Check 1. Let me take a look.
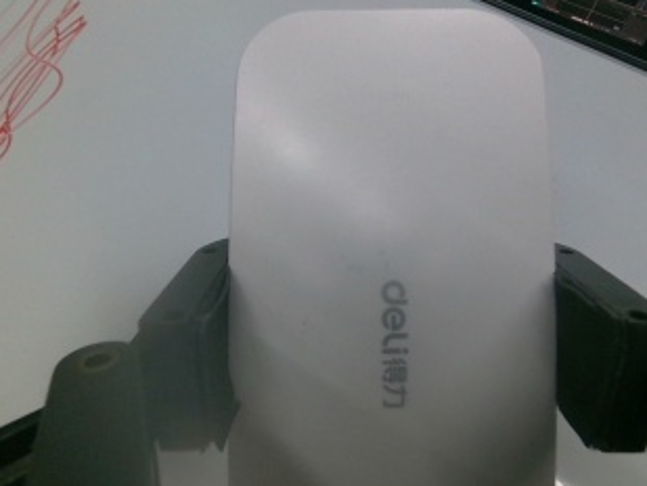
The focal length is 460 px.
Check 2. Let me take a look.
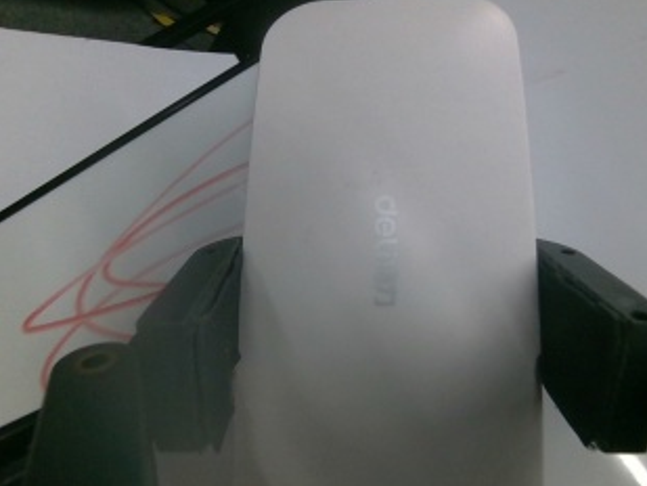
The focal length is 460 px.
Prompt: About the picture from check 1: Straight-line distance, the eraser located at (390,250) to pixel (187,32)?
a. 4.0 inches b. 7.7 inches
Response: b

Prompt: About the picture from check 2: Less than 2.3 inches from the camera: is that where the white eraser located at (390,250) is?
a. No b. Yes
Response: a

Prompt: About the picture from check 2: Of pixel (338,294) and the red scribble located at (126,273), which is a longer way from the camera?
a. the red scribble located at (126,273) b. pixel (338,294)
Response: a

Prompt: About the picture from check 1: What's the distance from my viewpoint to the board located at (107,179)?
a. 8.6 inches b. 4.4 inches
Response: a

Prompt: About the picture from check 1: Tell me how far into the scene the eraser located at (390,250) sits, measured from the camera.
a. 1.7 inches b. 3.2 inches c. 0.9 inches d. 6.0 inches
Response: b

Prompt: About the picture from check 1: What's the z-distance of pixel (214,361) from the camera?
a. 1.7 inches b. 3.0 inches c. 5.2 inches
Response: b

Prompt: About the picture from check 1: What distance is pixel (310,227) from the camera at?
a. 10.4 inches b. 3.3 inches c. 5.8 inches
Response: b

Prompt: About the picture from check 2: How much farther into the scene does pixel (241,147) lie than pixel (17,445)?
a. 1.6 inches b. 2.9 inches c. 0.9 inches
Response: b

